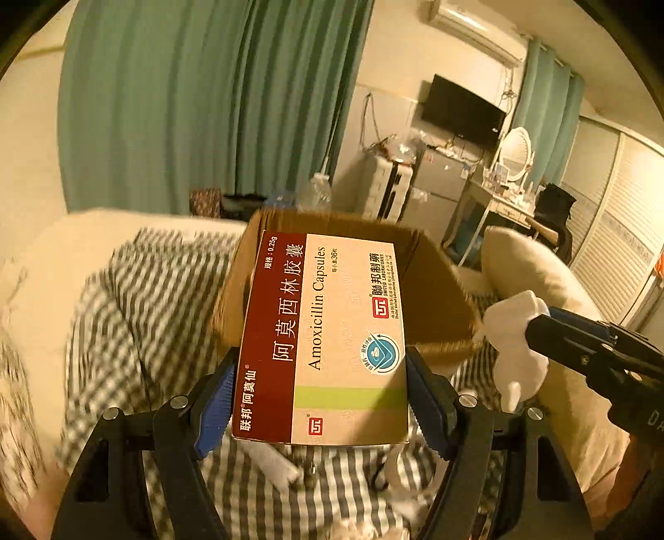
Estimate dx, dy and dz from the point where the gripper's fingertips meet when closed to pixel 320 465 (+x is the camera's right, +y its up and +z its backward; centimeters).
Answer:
(-0.4, -17.4, -11.1)

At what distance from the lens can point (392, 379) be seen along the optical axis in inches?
3.93

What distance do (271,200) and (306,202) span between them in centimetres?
34.1

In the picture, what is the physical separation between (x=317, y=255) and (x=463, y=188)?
6.736 feet

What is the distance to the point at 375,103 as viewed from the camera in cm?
153.1

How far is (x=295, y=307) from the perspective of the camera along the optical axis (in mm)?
113

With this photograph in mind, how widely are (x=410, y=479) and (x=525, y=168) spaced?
247.2cm

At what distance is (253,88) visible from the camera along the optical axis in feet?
4.454

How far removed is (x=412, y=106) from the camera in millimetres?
1507

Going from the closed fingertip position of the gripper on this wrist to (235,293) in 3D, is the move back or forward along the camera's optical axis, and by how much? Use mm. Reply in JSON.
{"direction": "forward", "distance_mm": 120}

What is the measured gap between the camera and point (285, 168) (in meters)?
1.855

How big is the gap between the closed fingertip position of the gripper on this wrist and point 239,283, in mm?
165

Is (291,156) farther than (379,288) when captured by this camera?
Yes

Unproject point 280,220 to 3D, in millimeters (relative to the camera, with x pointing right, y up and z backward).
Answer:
(-62, 89, -353)

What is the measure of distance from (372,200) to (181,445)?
68.18 inches

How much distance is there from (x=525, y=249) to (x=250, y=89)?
6.050ft

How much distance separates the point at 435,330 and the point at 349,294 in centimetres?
24.7

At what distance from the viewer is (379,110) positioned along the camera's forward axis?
1562 mm

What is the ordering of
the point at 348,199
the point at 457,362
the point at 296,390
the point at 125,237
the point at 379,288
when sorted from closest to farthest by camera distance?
the point at 296,390 < the point at 379,288 < the point at 457,362 < the point at 125,237 < the point at 348,199

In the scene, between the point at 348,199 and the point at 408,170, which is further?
the point at 348,199

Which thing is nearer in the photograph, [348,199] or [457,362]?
[457,362]

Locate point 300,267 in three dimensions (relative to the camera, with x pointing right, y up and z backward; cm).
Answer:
(-1.1, 0.8, -12.3)

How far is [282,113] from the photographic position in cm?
156.0

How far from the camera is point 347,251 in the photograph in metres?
0.131

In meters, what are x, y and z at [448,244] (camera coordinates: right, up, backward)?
(1.051, 0.329, -1.956)

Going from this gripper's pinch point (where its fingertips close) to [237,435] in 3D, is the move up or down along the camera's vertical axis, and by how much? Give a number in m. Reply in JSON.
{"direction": "down", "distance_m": 0.025}

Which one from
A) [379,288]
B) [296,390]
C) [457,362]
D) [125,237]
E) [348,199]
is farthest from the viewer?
[348,199]
